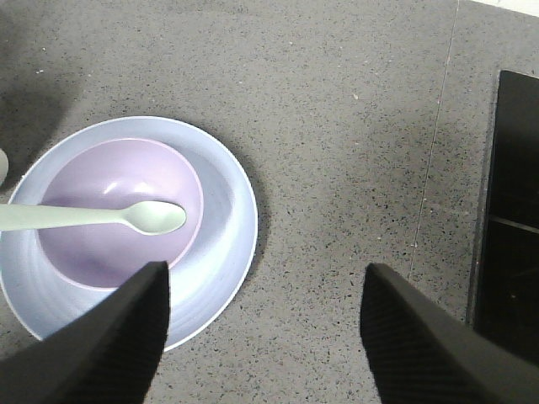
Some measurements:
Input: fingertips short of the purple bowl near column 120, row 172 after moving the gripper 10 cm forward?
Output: Yes.
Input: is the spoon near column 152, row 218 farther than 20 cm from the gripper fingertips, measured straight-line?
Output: Yes.
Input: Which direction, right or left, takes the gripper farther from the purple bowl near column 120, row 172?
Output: right
